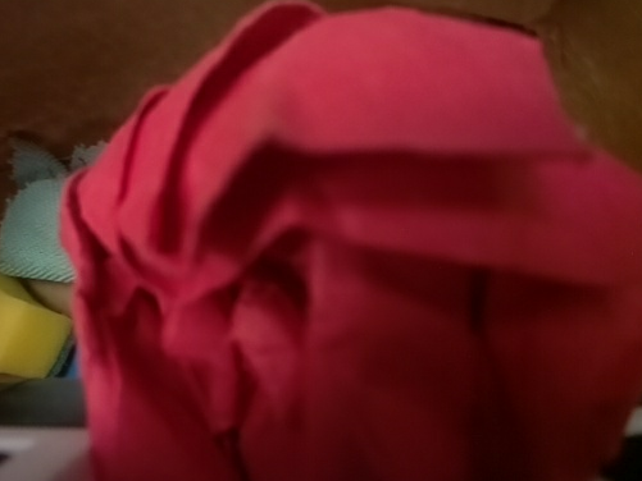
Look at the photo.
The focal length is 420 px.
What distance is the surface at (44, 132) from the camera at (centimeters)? Its depth is about 17.9 cm.
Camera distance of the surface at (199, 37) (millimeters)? It's 158 mm away.
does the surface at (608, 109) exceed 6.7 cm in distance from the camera yep
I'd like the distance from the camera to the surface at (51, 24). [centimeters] It's roughly 12.7 cm from the lens.
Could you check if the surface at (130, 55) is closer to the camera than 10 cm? nope
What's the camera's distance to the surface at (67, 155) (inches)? Somewhere near 7.1 in.
